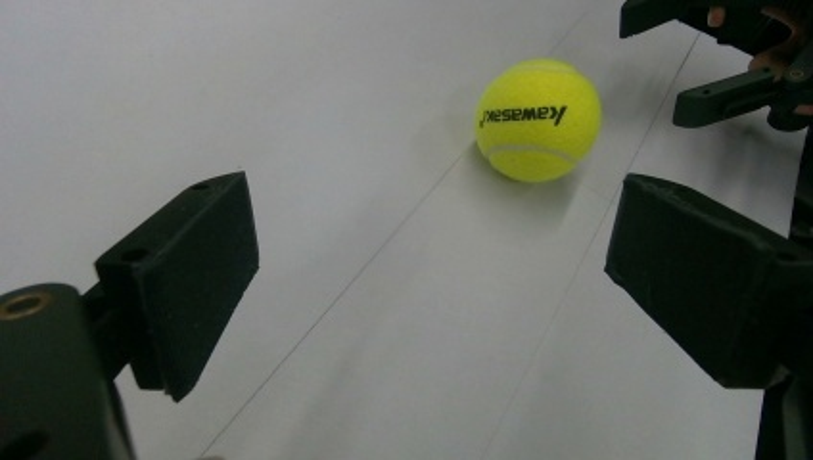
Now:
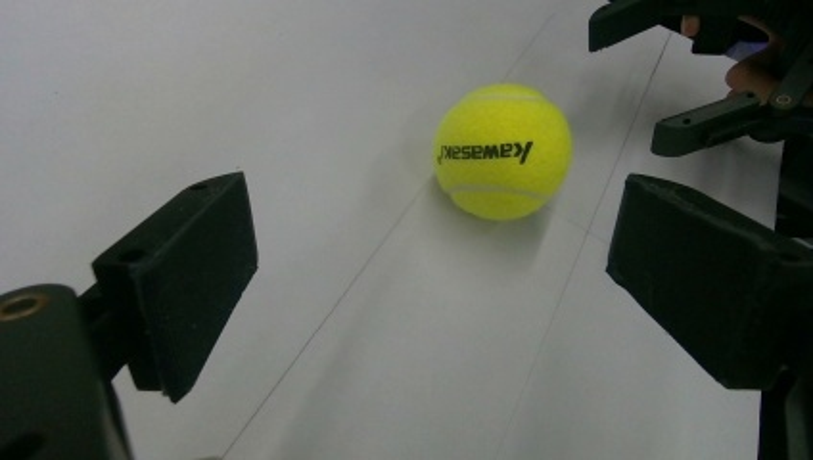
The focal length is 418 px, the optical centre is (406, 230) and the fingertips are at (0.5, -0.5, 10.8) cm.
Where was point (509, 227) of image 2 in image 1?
[540, 189]
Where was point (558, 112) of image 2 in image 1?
[590, 84]
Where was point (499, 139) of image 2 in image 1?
[537, 103]
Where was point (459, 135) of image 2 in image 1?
[501, 100]
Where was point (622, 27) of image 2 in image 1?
[652, 15]
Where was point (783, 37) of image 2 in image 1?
[801, 27]
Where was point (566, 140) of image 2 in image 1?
[596, 110]
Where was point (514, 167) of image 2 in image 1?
[549, 128]
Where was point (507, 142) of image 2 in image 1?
[543, 106]
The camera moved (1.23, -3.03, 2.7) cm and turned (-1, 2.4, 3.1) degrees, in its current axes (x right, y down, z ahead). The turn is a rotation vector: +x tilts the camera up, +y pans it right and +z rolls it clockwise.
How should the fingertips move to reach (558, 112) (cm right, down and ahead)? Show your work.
In image 1: (590, 84)
Lens distortion: small
Without the rotation = (590, 84) rotated by (1, -2.4, -3.1) degrees = (562, 69)
Parallax in y = 69 - 112 = -43 px
Pixels from centre = 69 - 230 = -161 px
Depth = (focal length * move down - pixels from centre * move ahead) / parallax = (418 * (-3.03) - (-161) * 2.7) / (-43) = (-1266.54 - (-434.7)) / (-43) = -831.84 / (-43) = 19.3 cm
Right of the camera = (x - centre x) * depth / focal length = (558 - 406) * 19.3 / 418 = 7.0 cm
Down from the camera = (y - centre y) * depth / focal length = (112 - 230) * 19.3 / 418 = -5.4 cm
From the fingertips = (right, down, depth) - fingertips = (7.0, -5.4, 19.3) - (0.5, -0.5, 10.8) = (6.5, -4.9, 8.5) cm
Would closing now pinch that exact spot? no
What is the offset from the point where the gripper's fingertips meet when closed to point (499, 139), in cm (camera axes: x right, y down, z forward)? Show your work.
In image 1: (537, 103)
Lens distortion: small
Without the rotation = (537, 103) rotated by (1, -2.4, -3.1) degrees = (512, 90)
Parallax in y = 90 - 139 = -49 px
Pixels from centre = 90 - 230 = -140 px
Depth = (focal length * move down - pixels from centre * move ahead) / parallax = (418 * (-3.03) - (-140) * 2.7) / (-49) = (-1266.54 - (-378)) / (-49) = -888.54 / (-49) = 18.1 cm
Right of the camera = (x - centre x) * depth / focal length = (499 - 406) * 18.1 / 418 = 4.0 cm
Down from the camera = (y - centre y) * depth / focal length = (139 - 230) * 18.1 / 418 = -3.9 cm
From the fingertips = (right, down, depth) - fingertips = (4.0, -3.9, 18.1) - (0.5, -0.5, 10.8) = (3.5, -3.4, 7.3) cm
Would closing now pinch that exact spot? no
